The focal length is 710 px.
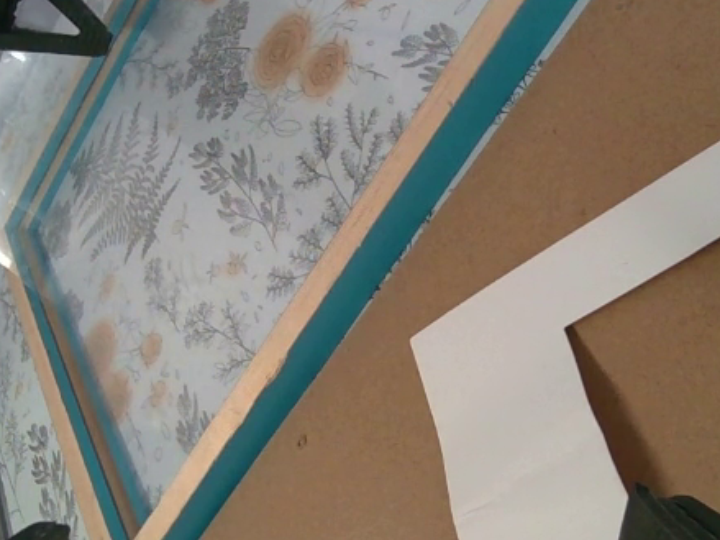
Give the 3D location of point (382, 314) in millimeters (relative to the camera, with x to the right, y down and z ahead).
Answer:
(8, 16, 249)

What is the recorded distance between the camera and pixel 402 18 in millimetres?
298

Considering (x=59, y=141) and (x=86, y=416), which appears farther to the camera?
(x=59, y=141)

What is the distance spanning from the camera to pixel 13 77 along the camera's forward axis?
0.481 m

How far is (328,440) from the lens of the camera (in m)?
0.248

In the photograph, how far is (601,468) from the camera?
176 millimetres

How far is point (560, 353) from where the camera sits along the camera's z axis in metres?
0.197

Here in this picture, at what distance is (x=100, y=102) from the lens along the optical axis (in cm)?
49.3

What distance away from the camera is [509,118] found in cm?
23.9

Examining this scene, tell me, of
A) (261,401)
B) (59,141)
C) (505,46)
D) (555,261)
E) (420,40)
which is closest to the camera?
(555,261)

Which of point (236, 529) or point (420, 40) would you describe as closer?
point (236, 529)

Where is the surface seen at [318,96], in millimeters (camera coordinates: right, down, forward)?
(-19, -78, 321)

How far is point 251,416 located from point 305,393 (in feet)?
0.073

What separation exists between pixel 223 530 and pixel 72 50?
0.969 feet

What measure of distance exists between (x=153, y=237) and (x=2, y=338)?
0.196m

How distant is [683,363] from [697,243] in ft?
0.102

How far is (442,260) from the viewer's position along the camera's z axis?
239 millimetres

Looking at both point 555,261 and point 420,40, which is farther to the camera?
point 420,40

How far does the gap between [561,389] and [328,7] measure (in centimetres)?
22.3

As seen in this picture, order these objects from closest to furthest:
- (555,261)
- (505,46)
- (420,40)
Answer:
(555,261) < (505,46) < (420,40)

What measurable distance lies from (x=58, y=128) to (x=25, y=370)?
6.92 inches

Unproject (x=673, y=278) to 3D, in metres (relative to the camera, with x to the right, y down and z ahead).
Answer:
(0.081, 0.002, 0.186)

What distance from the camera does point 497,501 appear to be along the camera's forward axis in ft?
0.632
